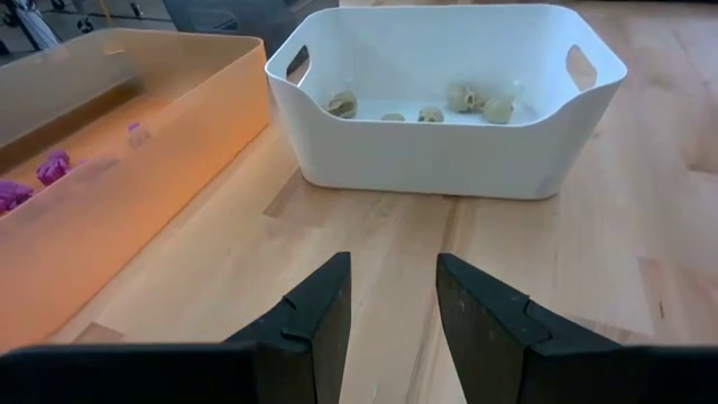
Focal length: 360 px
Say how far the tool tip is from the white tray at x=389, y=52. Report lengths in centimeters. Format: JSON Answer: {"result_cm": 24.6}
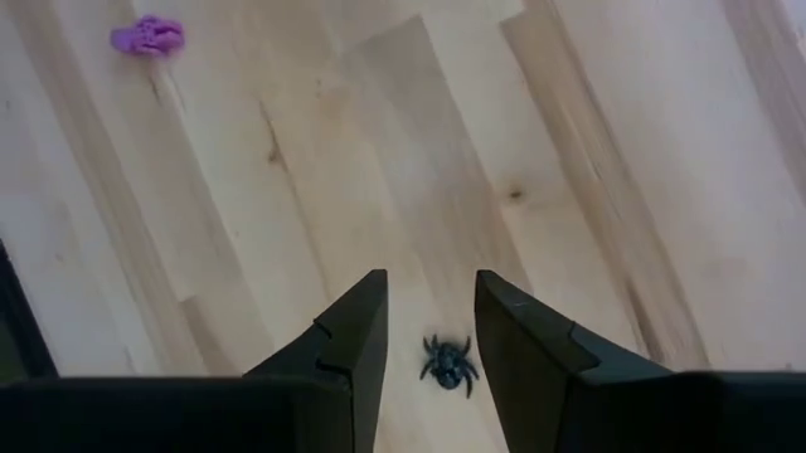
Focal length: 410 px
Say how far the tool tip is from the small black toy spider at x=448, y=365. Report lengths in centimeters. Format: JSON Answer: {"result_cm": 10.0}
